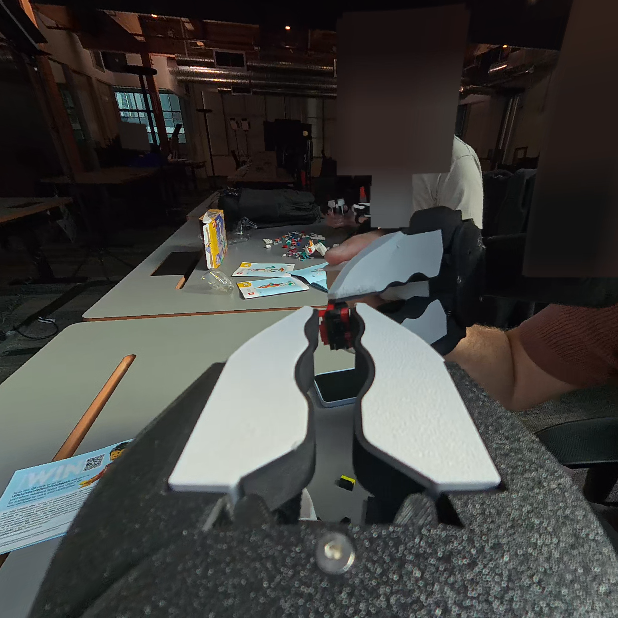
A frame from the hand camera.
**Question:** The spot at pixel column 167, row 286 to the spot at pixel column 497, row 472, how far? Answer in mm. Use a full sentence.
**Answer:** The Euclidean distance from the spot at pixel column 167, row 286 to the spot at pixel column 497, row 472 measures 966 mm.

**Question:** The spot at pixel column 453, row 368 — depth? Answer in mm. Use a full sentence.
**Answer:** Measured from the camera, the spot at pixel column 453, row 368 is 89 mm away.

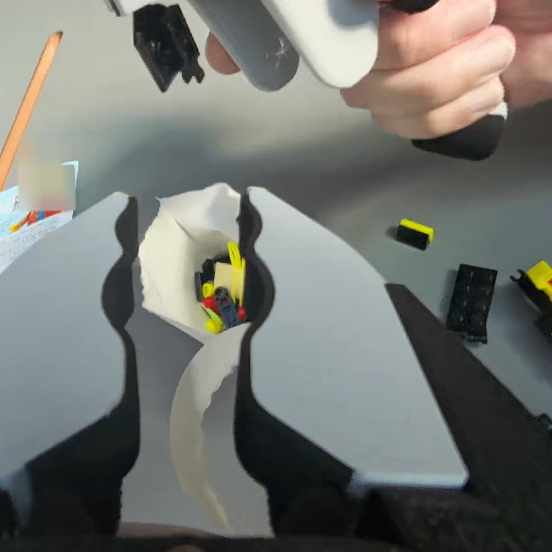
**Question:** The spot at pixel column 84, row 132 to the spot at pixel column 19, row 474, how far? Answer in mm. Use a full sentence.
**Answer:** The Euclidean distance from the spot at pixel column 84, row 132 to the spot at pixel column 19, row 474 measures 402 mm.

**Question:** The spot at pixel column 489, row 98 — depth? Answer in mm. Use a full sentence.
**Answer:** Measured from the camera, the spot at pixel column 489, row 98 is 183 mm away.

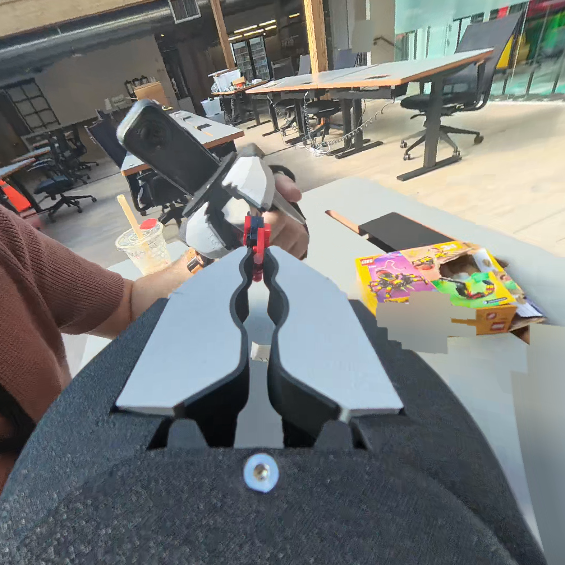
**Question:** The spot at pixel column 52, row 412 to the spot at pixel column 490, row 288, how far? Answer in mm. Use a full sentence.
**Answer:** The Euclidean distance from the spot at pixel column 52, row 412 to the spot at pixel column 490, row 288 measures 444 mm.

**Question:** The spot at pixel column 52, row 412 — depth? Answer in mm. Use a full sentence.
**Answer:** Measured from the camera, the spot at pixel column 52, row 412 is 59 mm away.

